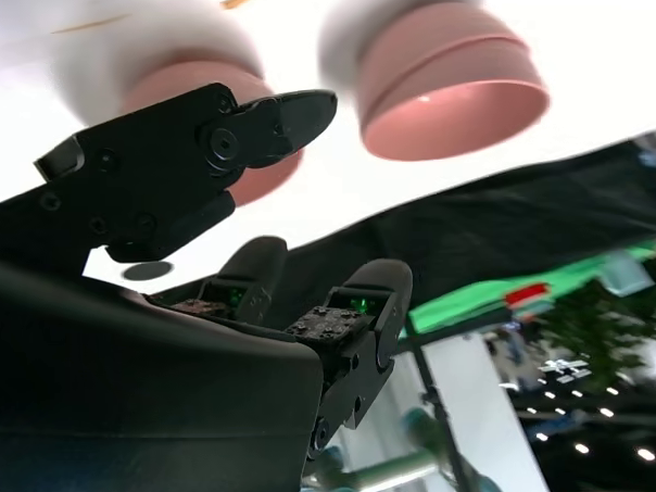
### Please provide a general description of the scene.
A black robotic gripper is positioned near pink bowls on a bright white surface. Beyond the edge of the surface are dark material, a bright green strip with a red item, and a blurred background with numerous small lights. The view appears tilted.

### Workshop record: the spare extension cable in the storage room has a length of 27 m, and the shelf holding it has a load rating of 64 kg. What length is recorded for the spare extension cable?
27 m

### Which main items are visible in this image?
Pink bowls, a black gripper, a white surface, dark fabric

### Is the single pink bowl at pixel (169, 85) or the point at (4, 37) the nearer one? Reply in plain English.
the point at (4, 37)

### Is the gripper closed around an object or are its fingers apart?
The fingers of the gripper are apart.

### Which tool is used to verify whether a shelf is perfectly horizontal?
A spirit level

